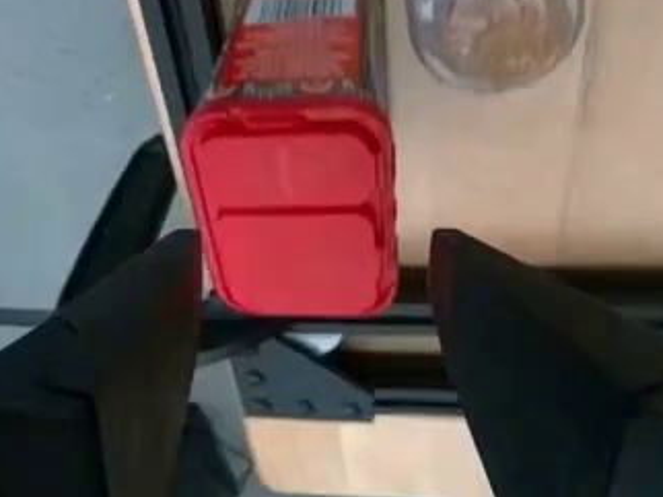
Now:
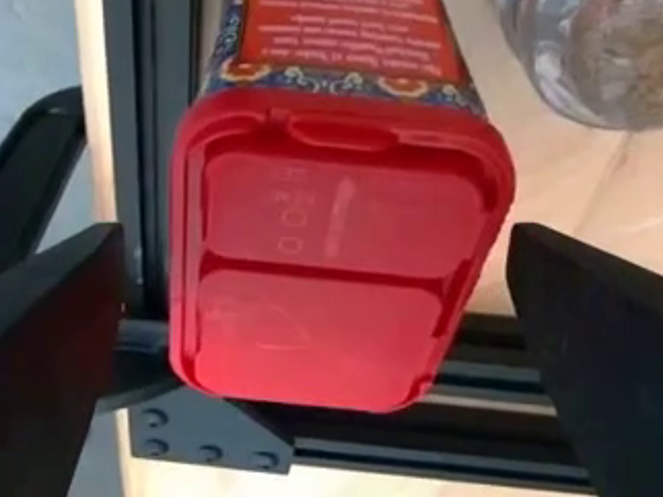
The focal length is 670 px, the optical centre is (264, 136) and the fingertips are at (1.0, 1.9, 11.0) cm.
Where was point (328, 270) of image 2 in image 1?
[291, 208]
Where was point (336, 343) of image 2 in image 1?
[312, 259]
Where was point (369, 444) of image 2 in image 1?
[435, 388]
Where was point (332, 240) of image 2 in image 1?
[286, 187]
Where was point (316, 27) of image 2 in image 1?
[269, 56]
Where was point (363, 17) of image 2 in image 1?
[303, 44]
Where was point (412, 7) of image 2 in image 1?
[339, 32]
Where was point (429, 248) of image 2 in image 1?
[347, 184]
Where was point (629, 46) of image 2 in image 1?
[469, 34]
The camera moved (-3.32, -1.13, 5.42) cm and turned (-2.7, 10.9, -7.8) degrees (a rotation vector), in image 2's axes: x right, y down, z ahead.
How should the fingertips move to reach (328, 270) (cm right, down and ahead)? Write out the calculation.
In image 1: (291, 208)
Lens distortion: small
With the camera's turn undone = (291, 208) rotated by (2.7, -10.9, 7.8) degrees = (155, 171)
Parallax in x = 155 - 328 = -173 px
Pixels from centre = 155 - 264 = -109 px
Depth = (focal length × move right - pixels from centre × move ahead) / parallax = (670 × (-3.32) - (-109) × 5.42) / (-173) = (-2224.4 - (-590.78)) / (-173) = -1633.62 / (-173) = 9.4 cm
Right of the camera = (x - centre x) × depth / focal length = (328 - 264) × 9.4 / 670 = 0.9 cm
Down from the camera = (y - centre y) × depth / focal length = (270 - 136) × 9.4 / 670 = 1.9 cm
Offset = (right, down, depth) - fingertips = (0.9, 1.9, 9.4) - (1.0, 1.9, 11.0) = (-0.1, 0.0, -1.6) cm
Between the fingers? yes
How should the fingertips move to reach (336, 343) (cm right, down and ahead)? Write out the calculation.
In image 1: (312, 259)
Lens distortion: small
With the camera's turn undone = (312, 259) rotated by (2.7, -10.9, 7.8) degrees = (170, 224)
Parallax in x = 170 - 336 = -166 px
Pixels from centre = 170 - 264 = -94 px
Depth = (focal length × move right - pixels from centre × move ahead) / parallax = (670 × (-3.32) - (-94) × 5.42) / (-166) = (-2224.4 - (-509.48)) / (-166) = -1714.92 / (-166) = 10.3 cm
Right of the camera = (x - centre x) × depth / focal length = (336 - 264) × 10.3 / 670 = 1.1 cm
Down from the camera = (y - centre y) × depth / focal length = (343 - 136) × 10.3 / 670 = 3.2 cm
Offset = (right, down, depth) - fingertips = (1.1, 3.2, 10.3) - (1.0, 1.9, 11.0) = (0.1, 1.3, -0.7) cm
Between the fingers? yes
